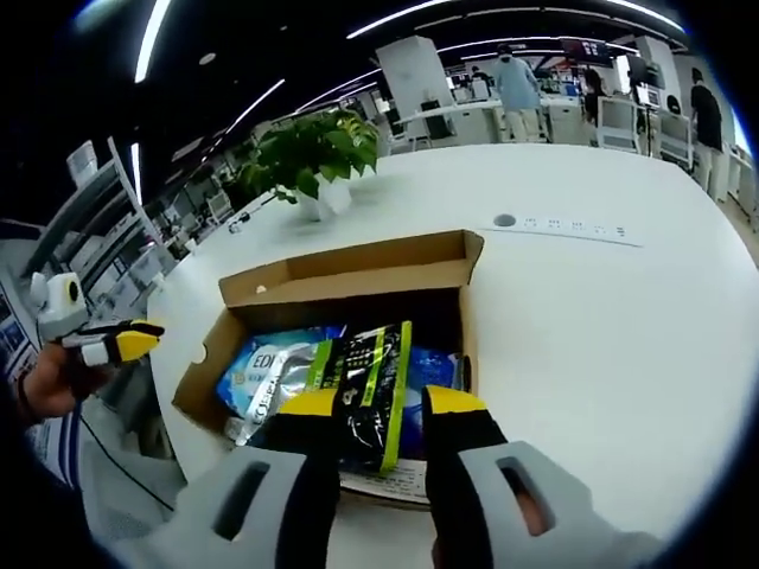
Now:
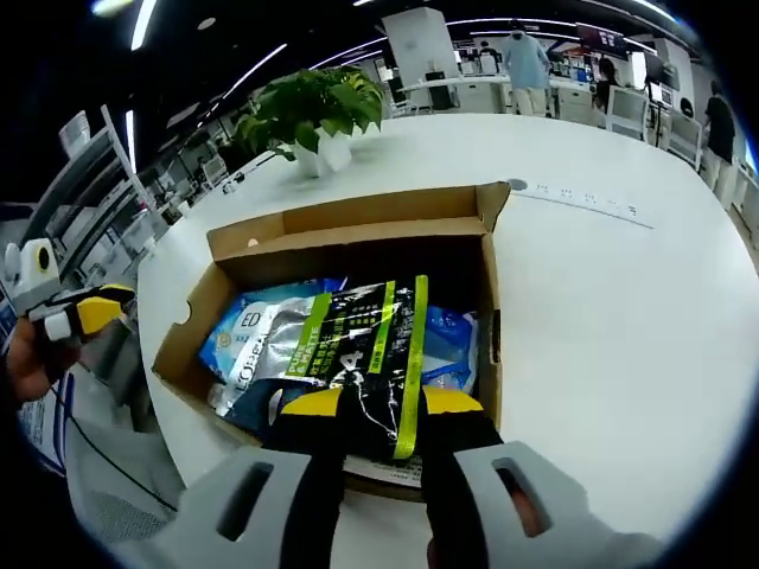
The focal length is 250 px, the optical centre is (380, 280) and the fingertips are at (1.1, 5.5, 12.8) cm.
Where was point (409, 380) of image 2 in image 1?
[394, 411]
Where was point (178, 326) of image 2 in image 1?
[195, 365]
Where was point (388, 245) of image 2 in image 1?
[379, 299]
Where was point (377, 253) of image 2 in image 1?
[371, 302]
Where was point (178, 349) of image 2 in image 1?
[196, 385]
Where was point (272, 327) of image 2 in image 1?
[283, 370]
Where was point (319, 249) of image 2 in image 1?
[321, 301]
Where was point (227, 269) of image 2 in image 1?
[238, 315]
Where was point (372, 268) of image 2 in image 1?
[368, 314]
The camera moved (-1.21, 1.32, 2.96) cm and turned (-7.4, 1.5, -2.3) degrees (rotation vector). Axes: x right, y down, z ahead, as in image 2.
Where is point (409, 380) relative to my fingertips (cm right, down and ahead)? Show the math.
Match in image 1: (394, 411)
Lens distortion: small
With the camera's turn undone = (394, 411) rotated by (7.4, -1.5, 2.3) degrees = (382, 372)
Parallax in x = 382 − 409 = -27 px
Pixels from centre = 382 − 380 = 2 px
Depth = (focal length × move right − pixels from centre × move ahead) ÷ parallax = (250 × (-1.21) − 2 × 2.96) ÷ (-27) = (-302.5 − 5.92) ÷ (-27) = -308.42 ÷ (-27) = 11.4 cm
Right of the camera ≈ 1.4 cm
Down from the camera ≈ 4.8 cm
From the fingertips = (right, down, depth) − fingertips = (1.4, 4.8, 11.4) − (1.1, 5.5, 12.8) = (0.3, -0.7, -1.4) cm
Between the fingers? yes
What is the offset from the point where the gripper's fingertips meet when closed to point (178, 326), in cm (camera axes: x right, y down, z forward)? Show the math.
Match in image 1: (195, 365)
Lens distortion: too large to triangulate
Estimated depth ≈ 20.0 cm
Right of the camera ≈ -21.7 cm
Down from the camera ≈ 5.0 cm
From the fingertips = (right, down, depth) − fingertips = (-21.7, 5.0, 20.0) − (1.1, 5.5, 12.8) = (-22.8, -0.5, 7.2) cm
Between the fingers? no
